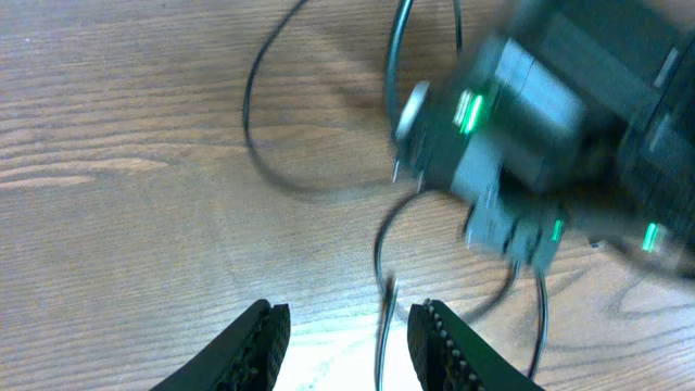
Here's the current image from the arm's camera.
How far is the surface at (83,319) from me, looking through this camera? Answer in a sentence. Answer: The surface at (83,319) sits 0.283 m from the camera.
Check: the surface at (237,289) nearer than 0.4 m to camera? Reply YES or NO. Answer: YES
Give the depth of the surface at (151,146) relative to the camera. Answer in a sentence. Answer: The surface at (151,146) lies at roughly 0.308 m from the camera.
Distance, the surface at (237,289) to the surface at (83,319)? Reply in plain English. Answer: Straight-line distance, the surface at (237,289) to the surface at (83,319): 0.123 m.
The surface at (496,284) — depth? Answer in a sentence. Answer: The camera sees the surface at (496,284) at a depth of 0.331 m.
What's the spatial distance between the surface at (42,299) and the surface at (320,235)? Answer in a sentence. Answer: A string stretched from the surface at (42,299) to the surface at (320,235) would measure 0.229 m.
